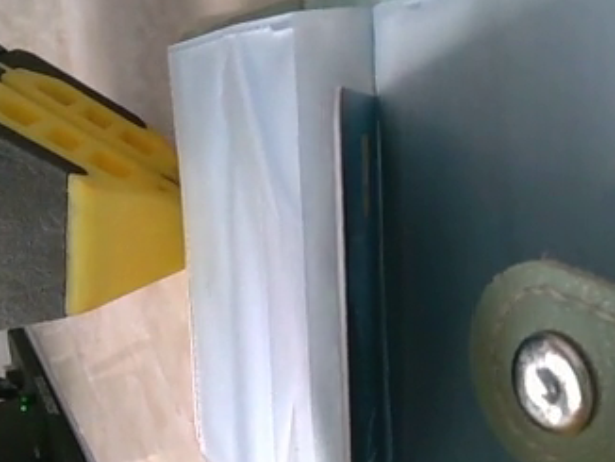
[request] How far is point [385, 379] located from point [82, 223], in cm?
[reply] 8.4 centimeters
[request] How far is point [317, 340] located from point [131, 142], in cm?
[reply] 9.8 centimeters
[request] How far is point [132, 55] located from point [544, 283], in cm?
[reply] 18.3 centimeters
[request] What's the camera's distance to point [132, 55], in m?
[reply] 0.236 meters
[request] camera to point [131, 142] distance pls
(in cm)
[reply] 20.1 centimeters
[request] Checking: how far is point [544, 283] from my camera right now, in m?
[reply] 0.082 meters
